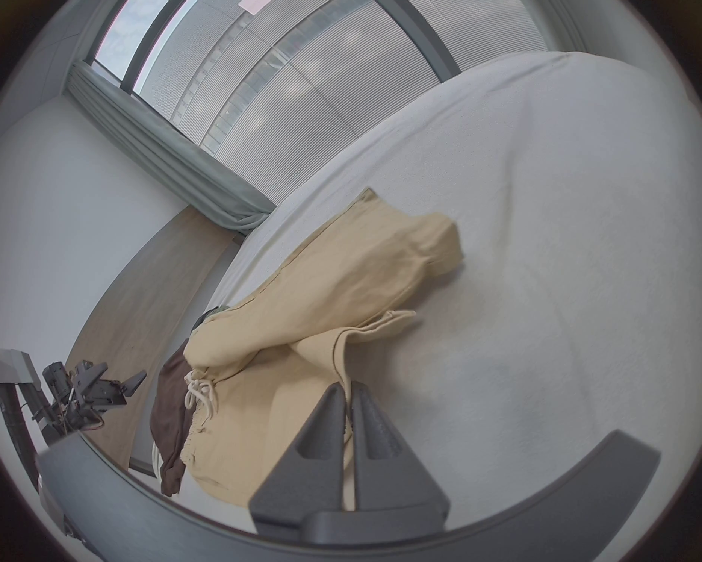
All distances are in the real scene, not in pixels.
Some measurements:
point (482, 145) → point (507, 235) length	14.6 cm
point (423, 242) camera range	10.0 cm
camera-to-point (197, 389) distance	25.4 cm
